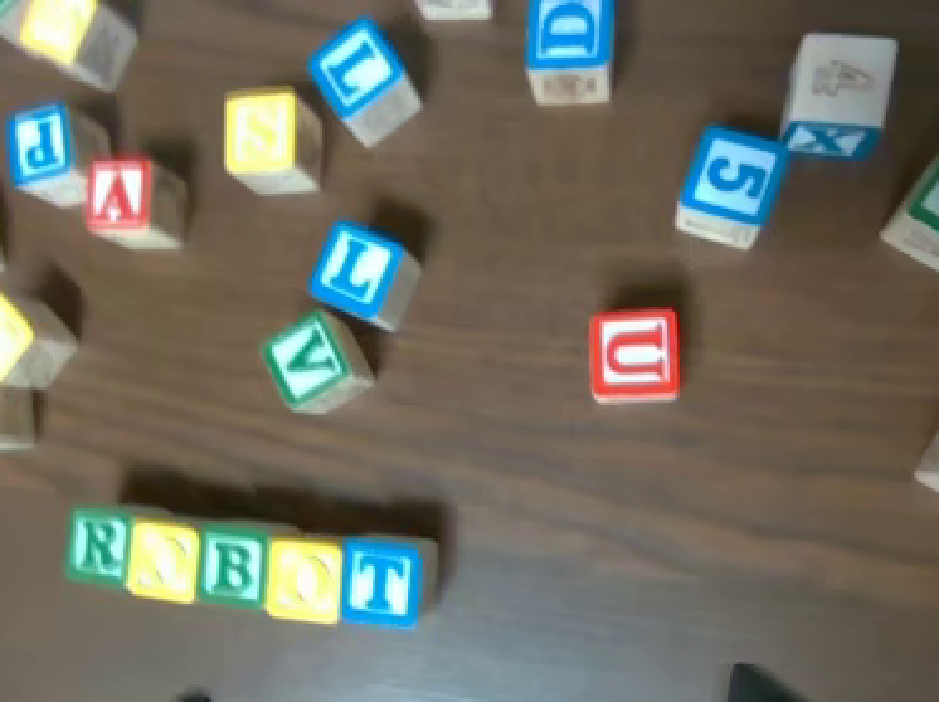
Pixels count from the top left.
Tell me the width of the yellow-topped cube @ 303,562 in the real world. Answer in inches.
1.1 in, roughly.
I'm curious how wide the blue block @ 741,162 is. Answer in inches.
I'd say 1.2 in.
